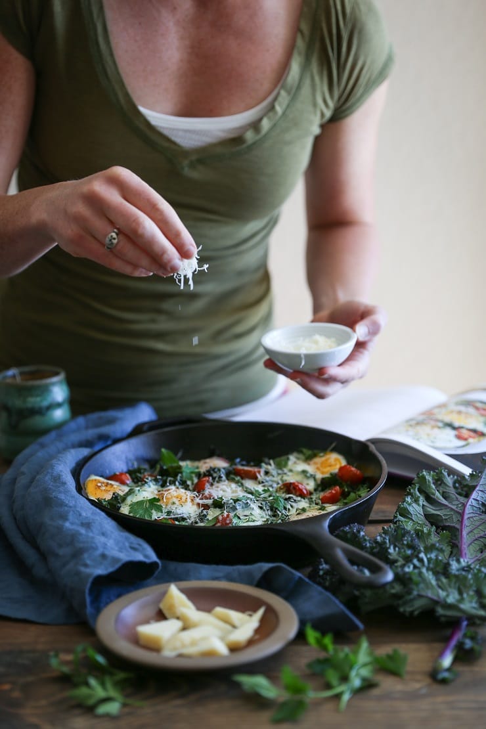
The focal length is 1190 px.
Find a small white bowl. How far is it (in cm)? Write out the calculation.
Pixel: (303, 345)
Edge pixels: (263, 348), (355, 343)
Size in pixels = sqrt((355 - 263)^2 + (348 - 343)^2) = 92 px
Physical size: about 9.4 cm
Depth = focal length * physical size / size in pixels = 1190 * 9.4 / 92 = 121.6 cm
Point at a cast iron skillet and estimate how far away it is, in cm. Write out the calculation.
Pixel: (247, 537)
Edge pixels: (87, 458), (365, 522)
Size in pixels = sqrt((365 - 87)^2 + (522 - 458)^2) = 285 px
Physical size: about 23.8 cm
Depth = focal length * physical size / size in pixels = 1190 * 23.8 / 285 = 99.4 cm
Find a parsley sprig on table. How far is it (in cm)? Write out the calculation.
Pixel: (330, 668)
Edge pixels: (245, 690), (404, 654)
Size in pixels = sqrt((404 - 245)^2 + (690 - 654)^2) = 163 px
Physical size: about 11.4 cm
Depth = focal length * physical size / size in pixels = 1190 * 11.4 / 163 = 83.2 cm
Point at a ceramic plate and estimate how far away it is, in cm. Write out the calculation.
Pixel: (202, 599)
Edge pixels: (96, 627), (297, 620)
Size in pixels = sqrt((297 - 96)^2 + (627 - 620)^2) = 201 px
Physical size: about 14.6 cm
Depth = focal length * physical size / size in pixels = 1190 * 14.6 / 201 = 86.4 cm
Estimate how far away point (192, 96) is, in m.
1.33
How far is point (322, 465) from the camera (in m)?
1.18
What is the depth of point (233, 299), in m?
1.47
